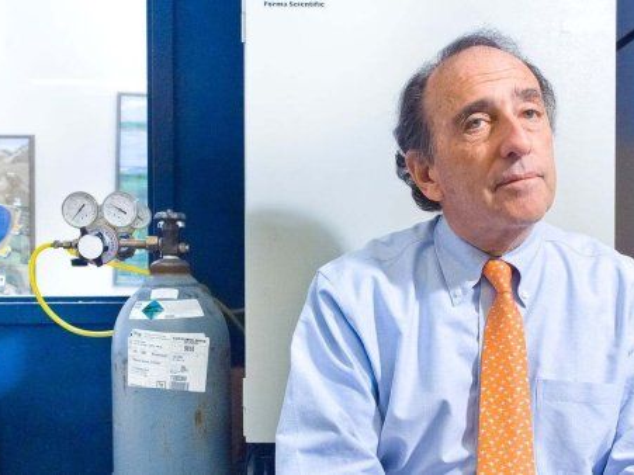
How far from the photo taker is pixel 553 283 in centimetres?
107

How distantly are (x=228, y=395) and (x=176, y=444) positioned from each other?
15 centimetres

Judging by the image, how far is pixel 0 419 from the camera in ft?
5.76

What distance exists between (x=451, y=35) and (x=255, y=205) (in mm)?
511

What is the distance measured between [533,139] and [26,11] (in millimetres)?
1741

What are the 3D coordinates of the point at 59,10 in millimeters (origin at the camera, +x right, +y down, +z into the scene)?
(-815, -720, 2055)

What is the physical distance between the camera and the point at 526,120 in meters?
1.05

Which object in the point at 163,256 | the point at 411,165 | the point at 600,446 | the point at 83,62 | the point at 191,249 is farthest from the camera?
the point at 83,62

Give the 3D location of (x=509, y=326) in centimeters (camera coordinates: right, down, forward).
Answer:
(30, 14, 100)

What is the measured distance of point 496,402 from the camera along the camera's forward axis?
3.19ft

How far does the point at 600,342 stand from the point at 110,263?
40.4 inches

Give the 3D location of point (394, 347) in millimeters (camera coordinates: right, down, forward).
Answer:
(127, 181, 1044)

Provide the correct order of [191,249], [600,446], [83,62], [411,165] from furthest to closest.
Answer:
1. [83,62]
2. [191,249]
3. [411,165]
4. [600,446]

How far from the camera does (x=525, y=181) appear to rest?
0.98 m

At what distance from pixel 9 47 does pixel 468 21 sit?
1.57m

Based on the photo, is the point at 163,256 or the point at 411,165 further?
the point at 163,256

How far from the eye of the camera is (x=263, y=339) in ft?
4.11

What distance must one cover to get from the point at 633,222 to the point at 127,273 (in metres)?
1.34

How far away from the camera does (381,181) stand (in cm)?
126

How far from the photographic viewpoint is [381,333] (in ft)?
3.45

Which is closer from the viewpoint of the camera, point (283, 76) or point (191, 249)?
point (283, 76)

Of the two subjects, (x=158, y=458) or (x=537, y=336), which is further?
(x=158, y=458)

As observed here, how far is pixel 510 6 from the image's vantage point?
1240 millimetres
